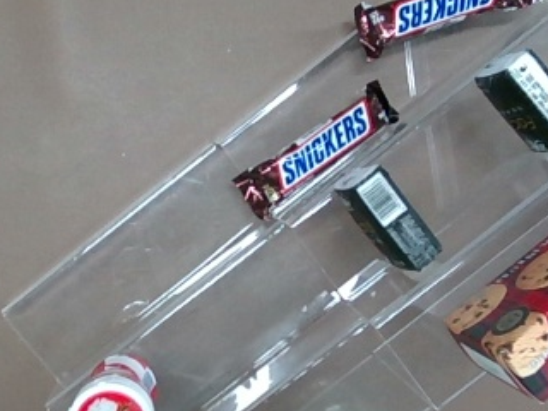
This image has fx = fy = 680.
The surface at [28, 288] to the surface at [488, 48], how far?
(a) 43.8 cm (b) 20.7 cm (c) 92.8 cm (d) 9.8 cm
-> (a)
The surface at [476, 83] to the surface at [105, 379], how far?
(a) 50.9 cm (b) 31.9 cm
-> (b)
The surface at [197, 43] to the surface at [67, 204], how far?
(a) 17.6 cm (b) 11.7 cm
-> (a)
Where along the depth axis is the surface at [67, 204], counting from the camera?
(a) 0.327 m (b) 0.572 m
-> (b)
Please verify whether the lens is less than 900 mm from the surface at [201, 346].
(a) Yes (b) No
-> (a)
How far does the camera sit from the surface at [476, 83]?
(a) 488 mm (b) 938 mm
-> (a)
